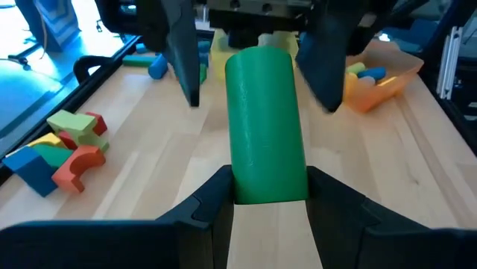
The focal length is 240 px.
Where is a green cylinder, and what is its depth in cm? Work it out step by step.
Location: (269, 164)
Opposite edges: (259, 47), (272, 202)
Size in pixels = sqrt((272 - 259)^2 + (202 - 47)^2) = 156 px
True size ≈ 6.0 cm
Depth = focal length * true size / size in pixels = 240 * 6.0 / 156 = 9.2 cm
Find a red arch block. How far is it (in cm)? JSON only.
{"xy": [86, 158], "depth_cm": 34.3}
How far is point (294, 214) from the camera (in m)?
0.32
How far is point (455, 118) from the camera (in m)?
0.46
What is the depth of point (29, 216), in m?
0.30
